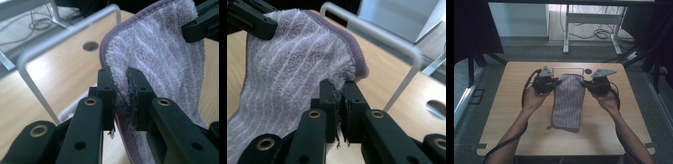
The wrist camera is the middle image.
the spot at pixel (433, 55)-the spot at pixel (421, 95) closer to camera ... the spot at pixel (421, 95)
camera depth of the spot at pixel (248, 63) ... 15.6 cm
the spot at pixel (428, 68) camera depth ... 137.3 cm
